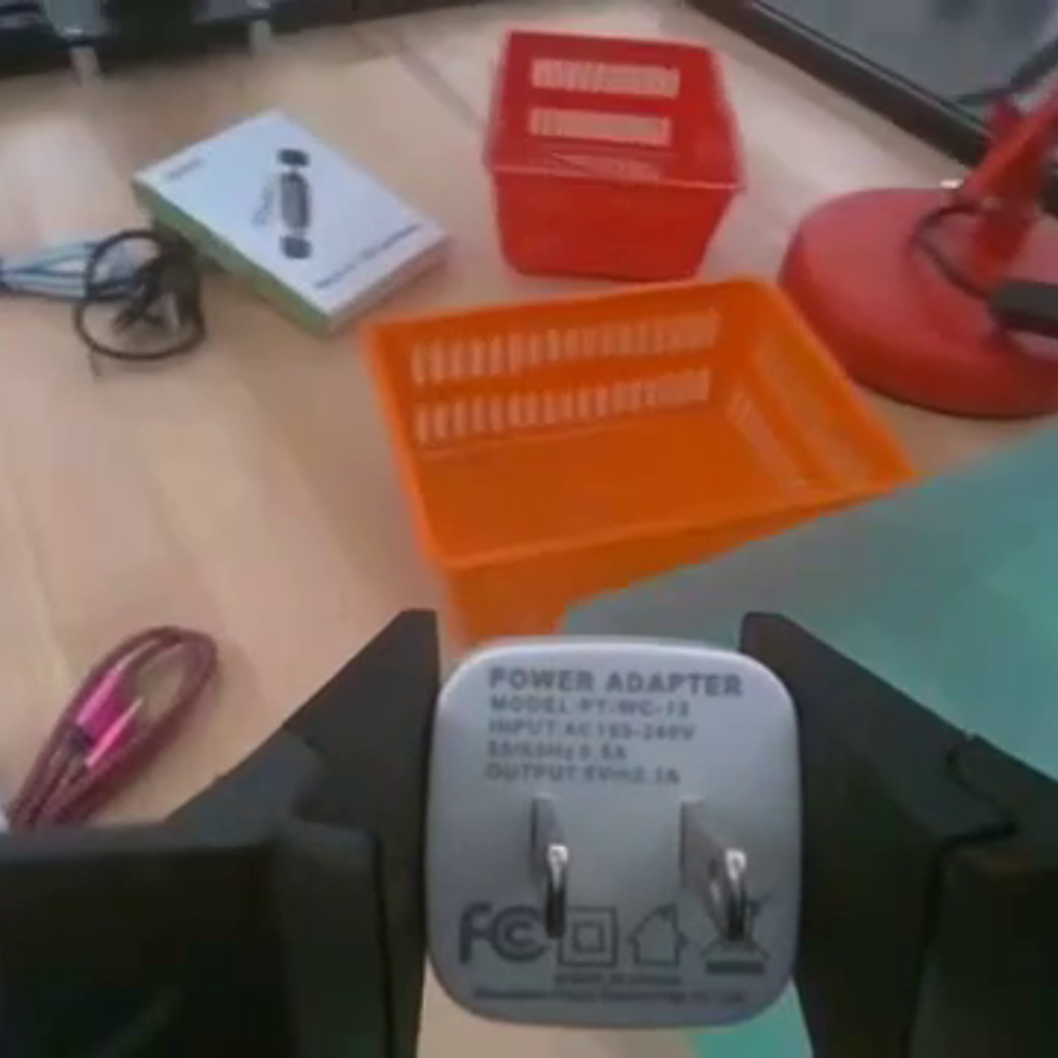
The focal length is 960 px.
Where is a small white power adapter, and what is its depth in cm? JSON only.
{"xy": [612, 794], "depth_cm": 7.9}
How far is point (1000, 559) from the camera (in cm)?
34.6
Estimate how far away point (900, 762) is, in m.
0.075
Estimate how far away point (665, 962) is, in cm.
7.8
